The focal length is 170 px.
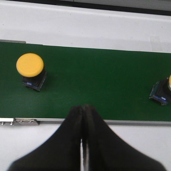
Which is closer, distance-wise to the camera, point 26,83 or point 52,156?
point 52,156

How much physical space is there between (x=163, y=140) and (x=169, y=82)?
16.6 centimetres

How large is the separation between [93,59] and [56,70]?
0.255 feet

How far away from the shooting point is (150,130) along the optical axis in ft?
1.29

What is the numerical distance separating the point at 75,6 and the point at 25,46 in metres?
0.22

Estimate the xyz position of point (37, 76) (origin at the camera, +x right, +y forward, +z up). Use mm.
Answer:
(-79, 286, 16)

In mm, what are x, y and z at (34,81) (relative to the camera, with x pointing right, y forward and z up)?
(-85, 290, 7)

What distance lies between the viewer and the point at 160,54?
14.98 inches

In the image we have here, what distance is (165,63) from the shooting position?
37.5 cm

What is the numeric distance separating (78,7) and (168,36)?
0.26 m

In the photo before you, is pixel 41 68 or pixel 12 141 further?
pixel 12 141

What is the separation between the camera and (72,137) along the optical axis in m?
0.08

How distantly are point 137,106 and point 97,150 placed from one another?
0.921 feet

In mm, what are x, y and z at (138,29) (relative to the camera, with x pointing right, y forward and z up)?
(143, 476, 152)

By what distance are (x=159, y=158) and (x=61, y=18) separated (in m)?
0.40

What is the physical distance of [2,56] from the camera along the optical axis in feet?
1.08

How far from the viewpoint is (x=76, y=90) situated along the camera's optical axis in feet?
1.08

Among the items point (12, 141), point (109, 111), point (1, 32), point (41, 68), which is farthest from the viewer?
point (1, 32)

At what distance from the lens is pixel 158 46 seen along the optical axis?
46.5cm

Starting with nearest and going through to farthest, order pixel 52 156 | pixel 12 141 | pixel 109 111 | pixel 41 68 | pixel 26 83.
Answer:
1. pixel 52 156
2. pixel 41 68
3. pixel 26 83
4. pixel 109 111
5. pixel 12 141

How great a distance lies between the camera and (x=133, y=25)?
48.0 cm

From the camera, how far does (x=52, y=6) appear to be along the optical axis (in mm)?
462

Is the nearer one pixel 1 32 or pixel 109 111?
pixel 109 111
